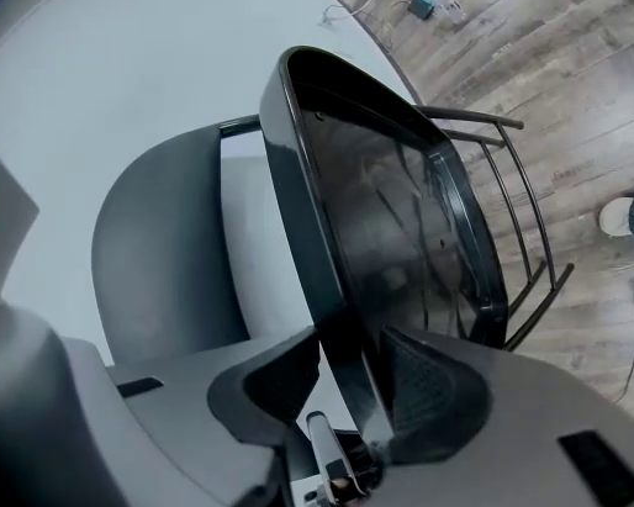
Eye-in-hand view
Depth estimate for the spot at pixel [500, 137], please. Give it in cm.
35.6 cm or so.
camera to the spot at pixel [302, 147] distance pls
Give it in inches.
The depth is 3.5 in.
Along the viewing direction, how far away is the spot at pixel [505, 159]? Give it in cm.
Roughly 37.2 cm from the viewpoint.
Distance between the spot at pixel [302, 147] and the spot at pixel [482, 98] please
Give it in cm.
My estimate is 77.0 cm.
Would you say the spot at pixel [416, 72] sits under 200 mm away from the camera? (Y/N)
N
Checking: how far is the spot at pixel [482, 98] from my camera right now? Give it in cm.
It's roughly 34.6 cm from the lens.
